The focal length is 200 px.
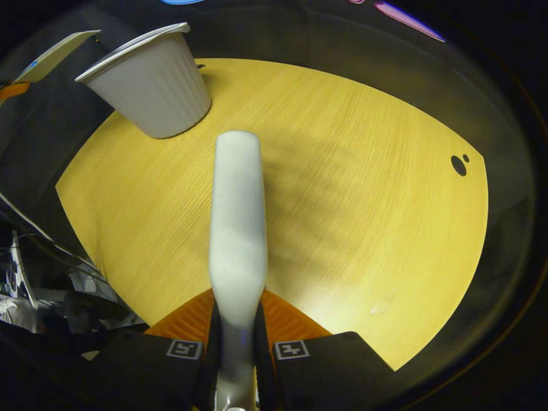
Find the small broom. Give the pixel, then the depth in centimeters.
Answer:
[238, 222], 10.3 centimeters

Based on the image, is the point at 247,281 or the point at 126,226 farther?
the point at 126,226

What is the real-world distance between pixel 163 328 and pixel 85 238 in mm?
381

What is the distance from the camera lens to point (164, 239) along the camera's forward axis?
25.5cm

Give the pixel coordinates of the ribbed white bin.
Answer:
[151,85]

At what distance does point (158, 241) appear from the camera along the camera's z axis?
0.837 ft

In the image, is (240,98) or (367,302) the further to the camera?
(240,98)

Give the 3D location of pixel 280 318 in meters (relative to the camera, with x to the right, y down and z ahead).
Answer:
(0.007, 0.073, 0.096)

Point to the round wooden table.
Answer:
(345, 214)

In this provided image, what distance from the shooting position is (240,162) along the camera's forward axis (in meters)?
0.117

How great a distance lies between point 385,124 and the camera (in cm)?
29.5

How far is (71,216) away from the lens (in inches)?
10.99

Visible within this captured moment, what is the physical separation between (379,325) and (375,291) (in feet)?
0.224

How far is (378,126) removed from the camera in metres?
0.295

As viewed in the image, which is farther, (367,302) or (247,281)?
(367,302)

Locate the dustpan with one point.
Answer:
[46,60]

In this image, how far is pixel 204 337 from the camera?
0.071m

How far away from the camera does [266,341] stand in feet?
0.242

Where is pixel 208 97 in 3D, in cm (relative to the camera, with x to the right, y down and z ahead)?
(-11.3, -23.7, 30.8)

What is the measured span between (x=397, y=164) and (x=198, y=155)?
32.8 centimetres

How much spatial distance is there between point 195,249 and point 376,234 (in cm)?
25.2
